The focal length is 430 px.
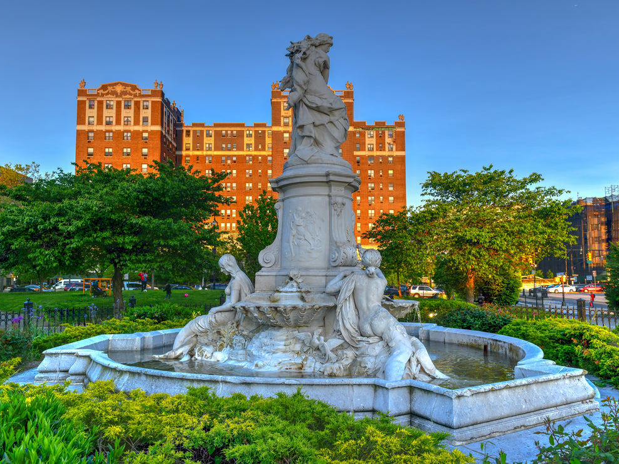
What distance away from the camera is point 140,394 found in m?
4.61

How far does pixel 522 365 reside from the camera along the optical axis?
6296 millimetres

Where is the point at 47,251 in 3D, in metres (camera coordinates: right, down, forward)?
(-9.94, 0.75, 16.20)

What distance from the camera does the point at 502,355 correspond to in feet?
28.8

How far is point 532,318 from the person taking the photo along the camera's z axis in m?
12.0

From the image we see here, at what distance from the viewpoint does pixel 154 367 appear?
7311mm

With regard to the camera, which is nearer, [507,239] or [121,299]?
[121,299]

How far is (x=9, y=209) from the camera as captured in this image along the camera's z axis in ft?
56.3

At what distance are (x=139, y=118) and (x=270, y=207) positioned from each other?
64.0 m

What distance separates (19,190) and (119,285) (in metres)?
5.90

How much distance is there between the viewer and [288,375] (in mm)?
6778

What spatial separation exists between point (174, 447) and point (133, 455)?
38cm

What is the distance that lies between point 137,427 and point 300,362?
3.94 meters

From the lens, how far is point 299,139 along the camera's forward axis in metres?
10.0

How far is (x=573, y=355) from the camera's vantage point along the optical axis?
8.87 meters

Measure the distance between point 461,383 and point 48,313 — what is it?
14.0 metres

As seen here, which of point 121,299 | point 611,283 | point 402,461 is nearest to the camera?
point 402,461

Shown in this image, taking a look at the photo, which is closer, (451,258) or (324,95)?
(324,95)

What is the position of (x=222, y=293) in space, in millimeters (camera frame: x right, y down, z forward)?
(-6982, 4981, 34591)

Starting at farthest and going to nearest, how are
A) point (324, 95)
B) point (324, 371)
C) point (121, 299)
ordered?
point (121, 299) > point (324, 95) > point (324, 371)

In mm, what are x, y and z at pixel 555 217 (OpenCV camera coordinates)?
(13939, -836, 24510)

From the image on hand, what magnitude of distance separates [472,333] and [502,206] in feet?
59.0

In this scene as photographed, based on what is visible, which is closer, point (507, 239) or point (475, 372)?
point (475, 372)
